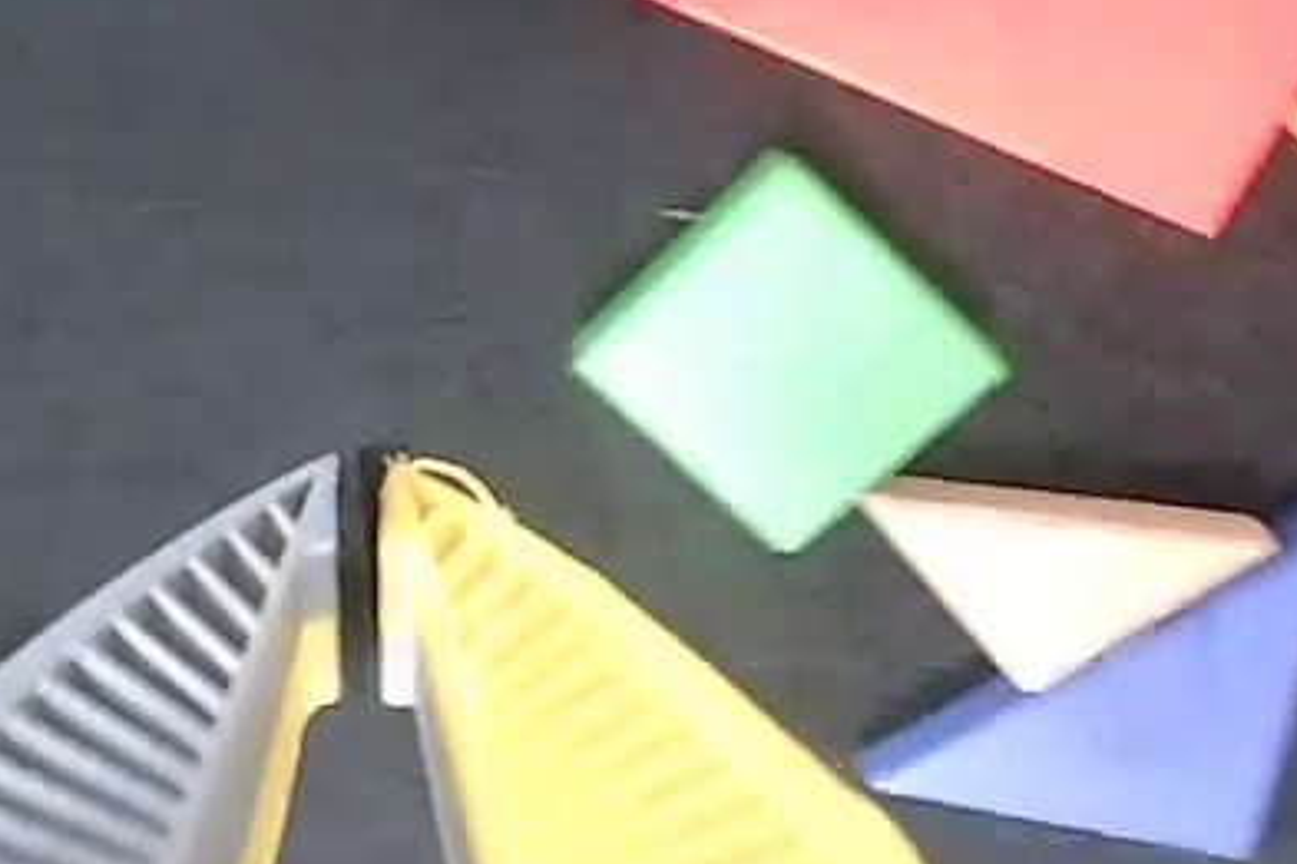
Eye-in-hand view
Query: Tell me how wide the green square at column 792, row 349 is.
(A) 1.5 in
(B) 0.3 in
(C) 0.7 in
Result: A
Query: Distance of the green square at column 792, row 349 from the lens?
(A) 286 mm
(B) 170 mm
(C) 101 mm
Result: B
